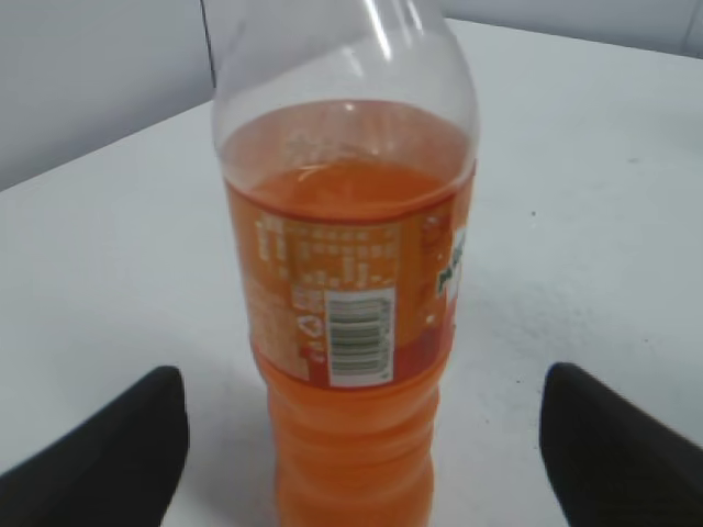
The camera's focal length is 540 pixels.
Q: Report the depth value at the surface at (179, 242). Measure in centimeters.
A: It's about 35.5 centimeters away.
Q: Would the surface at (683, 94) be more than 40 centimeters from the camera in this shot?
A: yes
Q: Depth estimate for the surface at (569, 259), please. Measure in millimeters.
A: I'd estimate 331 millimeters.
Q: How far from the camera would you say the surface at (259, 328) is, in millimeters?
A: I'd estimate 140 millimeters.
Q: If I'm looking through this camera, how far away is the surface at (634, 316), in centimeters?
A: Around 29.1 centimeters.
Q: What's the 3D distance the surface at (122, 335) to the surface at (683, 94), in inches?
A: 21.6 inches or so.
